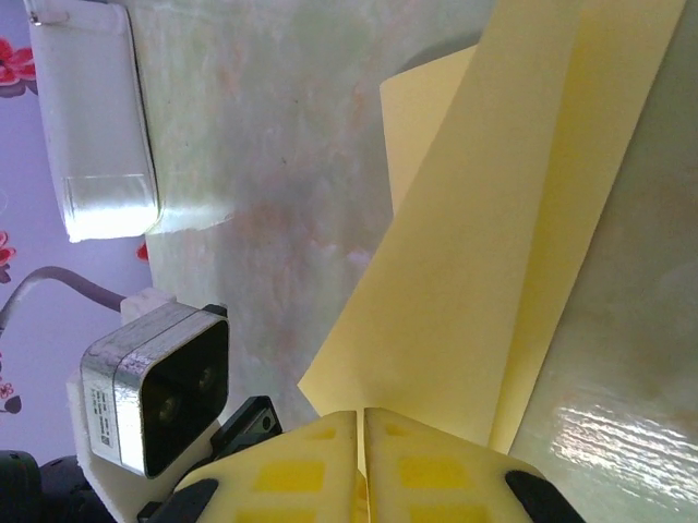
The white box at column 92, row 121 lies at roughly 17.7 inches from the camera.
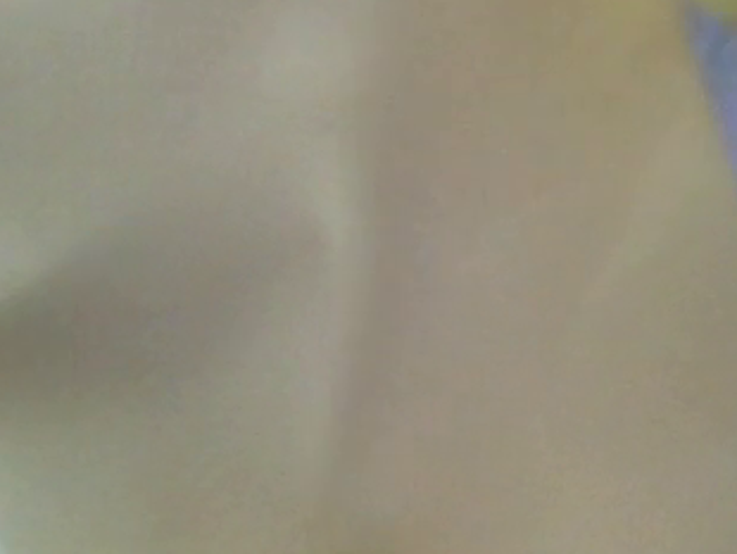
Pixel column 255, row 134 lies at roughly 3.3 inches from the camera.
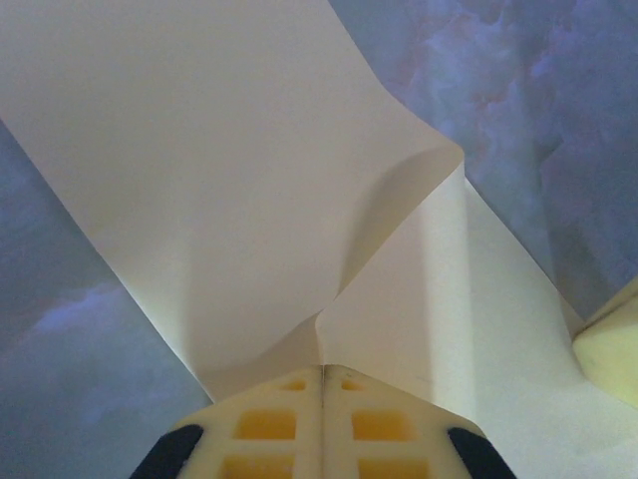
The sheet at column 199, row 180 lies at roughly 4.1 inches from the camera.
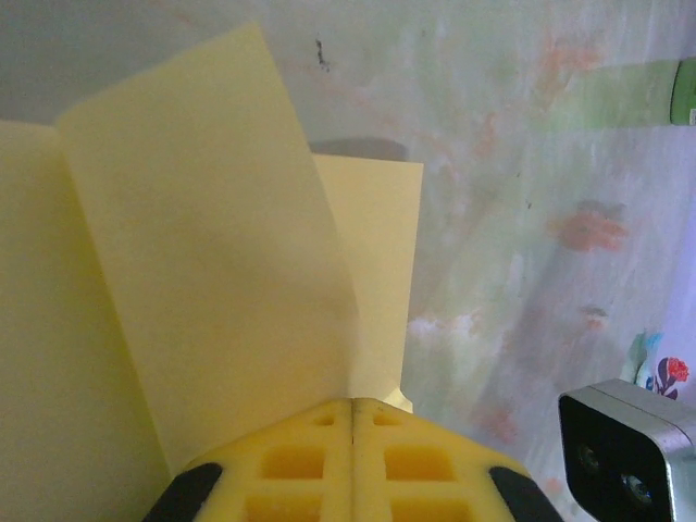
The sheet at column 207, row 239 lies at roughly 2.4 inches from the camera.
